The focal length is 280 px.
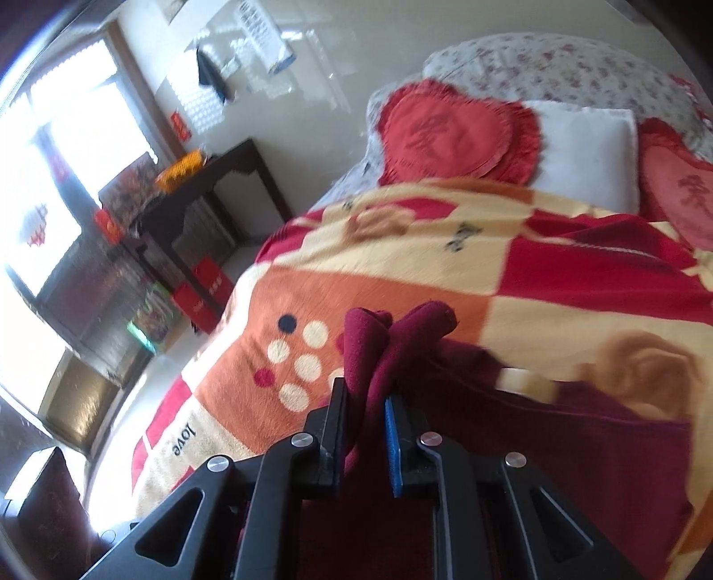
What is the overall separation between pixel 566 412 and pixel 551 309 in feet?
0.329

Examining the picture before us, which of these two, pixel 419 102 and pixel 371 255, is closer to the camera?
pixel 371 255

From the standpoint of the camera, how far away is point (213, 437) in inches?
11.65

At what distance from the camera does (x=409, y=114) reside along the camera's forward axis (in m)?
0.577

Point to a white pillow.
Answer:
[592,147]

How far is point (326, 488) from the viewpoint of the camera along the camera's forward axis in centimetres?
6.4

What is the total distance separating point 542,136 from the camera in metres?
0.393

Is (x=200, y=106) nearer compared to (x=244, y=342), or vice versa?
(x=244, y=342)

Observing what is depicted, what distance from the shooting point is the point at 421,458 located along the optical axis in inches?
2.89

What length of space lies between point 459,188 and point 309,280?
26.9cm

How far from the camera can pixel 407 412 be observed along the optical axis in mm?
92

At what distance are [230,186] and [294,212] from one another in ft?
2.003

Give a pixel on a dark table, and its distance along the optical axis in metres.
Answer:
[214, 196], 1.943 metres

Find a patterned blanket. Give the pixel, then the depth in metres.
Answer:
[445, 277], 0.274 metres

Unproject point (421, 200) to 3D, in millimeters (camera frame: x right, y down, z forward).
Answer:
(91, -165, 363)

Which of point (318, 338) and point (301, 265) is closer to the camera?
point (318, 338)

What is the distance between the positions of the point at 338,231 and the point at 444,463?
38.7cm

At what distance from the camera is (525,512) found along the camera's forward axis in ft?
0.144

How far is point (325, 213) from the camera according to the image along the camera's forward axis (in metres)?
0.470

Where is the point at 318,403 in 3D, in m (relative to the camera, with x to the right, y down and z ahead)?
(-0.042, 0.093, 0.283)
